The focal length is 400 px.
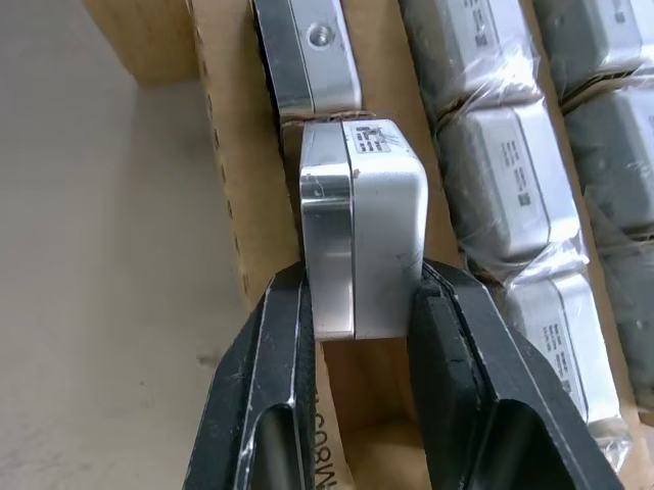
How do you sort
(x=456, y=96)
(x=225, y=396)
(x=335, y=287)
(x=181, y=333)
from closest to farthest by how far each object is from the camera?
(x=225, y=396), (x=335, y=287), (x=456, y=96), (x=181, y=333)

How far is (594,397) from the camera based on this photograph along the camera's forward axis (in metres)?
0.096

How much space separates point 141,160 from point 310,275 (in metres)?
0.087

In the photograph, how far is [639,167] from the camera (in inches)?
4.18

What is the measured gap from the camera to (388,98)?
11.2cm

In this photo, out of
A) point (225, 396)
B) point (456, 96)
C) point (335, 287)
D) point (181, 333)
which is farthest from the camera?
point (181, 333)

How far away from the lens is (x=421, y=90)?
114mm

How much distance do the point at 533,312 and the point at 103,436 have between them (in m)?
0.132

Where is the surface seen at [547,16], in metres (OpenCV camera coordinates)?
(0.067, -0.067, 0.118)

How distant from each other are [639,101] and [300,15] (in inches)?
3.64

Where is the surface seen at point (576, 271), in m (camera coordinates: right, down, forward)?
(0.063, 0.007, 0.099)

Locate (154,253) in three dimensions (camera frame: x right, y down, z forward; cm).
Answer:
(-5.5, 0.3, 13.3)

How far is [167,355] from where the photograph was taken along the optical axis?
0.429 feet

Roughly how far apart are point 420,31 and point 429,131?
2.7cm

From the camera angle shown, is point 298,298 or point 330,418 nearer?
point 298,298

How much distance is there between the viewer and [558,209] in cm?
10.0

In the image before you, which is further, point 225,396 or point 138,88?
point 138,88

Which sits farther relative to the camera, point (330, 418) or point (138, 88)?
point (138, 88)

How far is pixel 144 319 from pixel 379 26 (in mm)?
115

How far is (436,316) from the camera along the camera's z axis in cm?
7.0

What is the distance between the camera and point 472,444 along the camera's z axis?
60 millimetres

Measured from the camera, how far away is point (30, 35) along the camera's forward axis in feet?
0.444

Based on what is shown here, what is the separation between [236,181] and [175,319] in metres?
0.056
